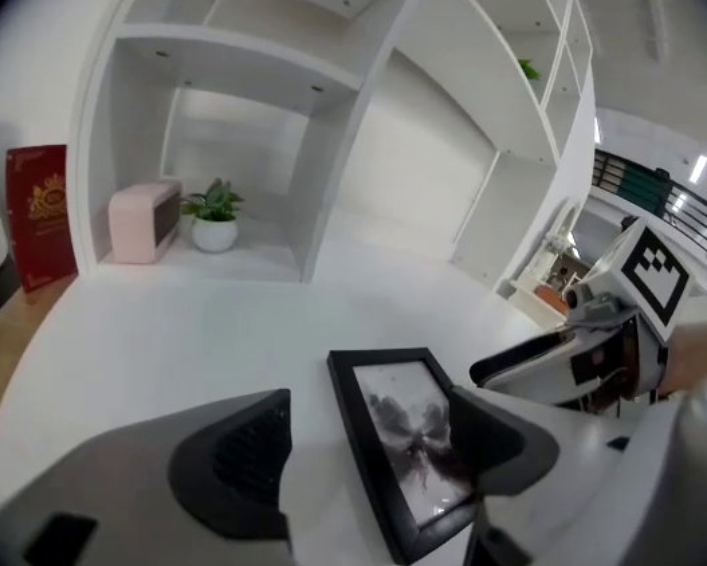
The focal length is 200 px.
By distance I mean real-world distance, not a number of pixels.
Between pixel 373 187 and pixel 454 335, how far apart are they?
0.45 m

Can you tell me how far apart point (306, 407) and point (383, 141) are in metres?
0.59

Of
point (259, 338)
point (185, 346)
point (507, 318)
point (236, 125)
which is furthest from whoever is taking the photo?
point (507, 318)

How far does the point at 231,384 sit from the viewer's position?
0.12 m

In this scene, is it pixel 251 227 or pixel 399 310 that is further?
pixel 251 227

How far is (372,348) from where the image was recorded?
203 millimetres

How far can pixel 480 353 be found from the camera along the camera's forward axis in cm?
25.6

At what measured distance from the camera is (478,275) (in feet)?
2.33

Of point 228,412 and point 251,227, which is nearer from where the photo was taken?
point 228,412

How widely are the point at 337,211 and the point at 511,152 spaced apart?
69.0 cm

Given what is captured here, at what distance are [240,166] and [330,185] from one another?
317 mm

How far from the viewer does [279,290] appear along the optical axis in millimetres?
238

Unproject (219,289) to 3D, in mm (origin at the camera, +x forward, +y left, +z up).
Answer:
(198, 145, -5)

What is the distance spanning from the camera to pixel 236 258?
24.6 cm

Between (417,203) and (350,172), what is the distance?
25.7 centimetres

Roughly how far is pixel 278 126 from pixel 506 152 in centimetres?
77.5

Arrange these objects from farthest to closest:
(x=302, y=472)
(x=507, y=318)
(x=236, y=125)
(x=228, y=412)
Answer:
1. (x=507, y=318)
2. (x=236, y=125)
3. (x=302, y=472)
4. (x=228, y=412)

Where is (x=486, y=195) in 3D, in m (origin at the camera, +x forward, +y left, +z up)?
(0.674, -0.518, 0.355)

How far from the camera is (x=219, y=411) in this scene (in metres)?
0.07

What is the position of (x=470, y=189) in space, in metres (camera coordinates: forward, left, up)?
(0.678, -0.446, 0.368)

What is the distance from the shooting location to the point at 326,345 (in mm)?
186

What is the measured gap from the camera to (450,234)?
0.76m

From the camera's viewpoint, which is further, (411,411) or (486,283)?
(486,283)
